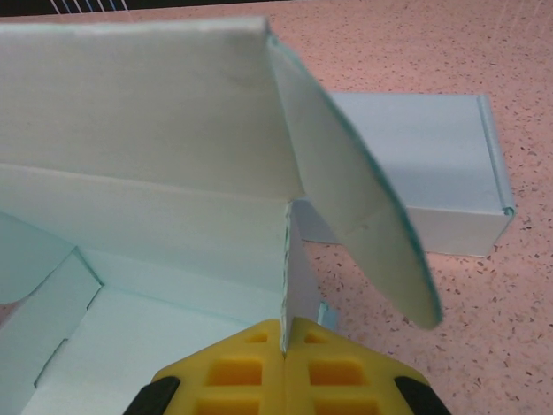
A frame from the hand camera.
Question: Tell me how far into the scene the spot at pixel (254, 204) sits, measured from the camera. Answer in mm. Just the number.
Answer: 95

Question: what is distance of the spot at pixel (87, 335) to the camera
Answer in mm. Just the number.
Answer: 201

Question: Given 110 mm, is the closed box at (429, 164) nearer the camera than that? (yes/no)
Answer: no

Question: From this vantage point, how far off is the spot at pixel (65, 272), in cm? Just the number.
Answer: 19.0

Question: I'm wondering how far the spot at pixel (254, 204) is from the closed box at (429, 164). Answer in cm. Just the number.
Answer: 14.3

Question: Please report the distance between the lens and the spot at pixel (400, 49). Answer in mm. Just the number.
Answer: 350

